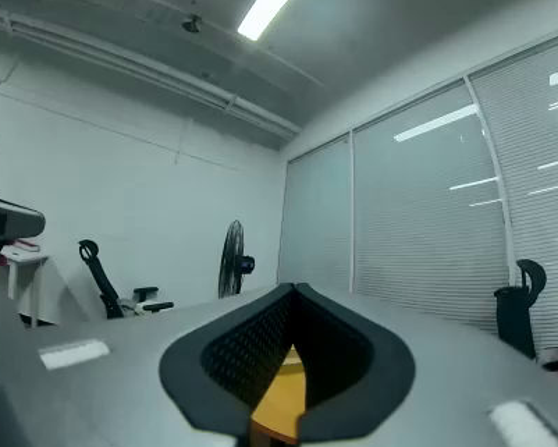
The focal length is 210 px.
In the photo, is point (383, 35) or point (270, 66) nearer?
point (383, 35)

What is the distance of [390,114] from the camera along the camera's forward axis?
137.6 cm

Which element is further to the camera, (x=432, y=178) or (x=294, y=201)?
(x=294, y=201)

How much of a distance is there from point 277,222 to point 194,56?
227.4 cm

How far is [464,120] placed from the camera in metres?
0.907

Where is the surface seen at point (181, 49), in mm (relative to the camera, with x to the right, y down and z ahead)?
(-1240, -2007, 1914)

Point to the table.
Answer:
(274, 391)

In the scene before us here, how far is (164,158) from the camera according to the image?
6.766 feet

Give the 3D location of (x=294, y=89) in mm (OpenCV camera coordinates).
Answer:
(168, -1680, 2328)

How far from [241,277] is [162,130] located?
175.6 centimetres

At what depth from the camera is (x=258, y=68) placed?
2060 millimetres

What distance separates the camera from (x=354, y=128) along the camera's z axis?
5.487 ft

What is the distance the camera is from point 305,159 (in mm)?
2269

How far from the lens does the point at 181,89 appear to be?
1807 millimetres

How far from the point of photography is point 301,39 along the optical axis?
5.859 feet

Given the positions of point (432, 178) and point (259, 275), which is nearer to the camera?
point (432, 178)

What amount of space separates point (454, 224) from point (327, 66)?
2.282 m

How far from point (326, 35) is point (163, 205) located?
2.517 m
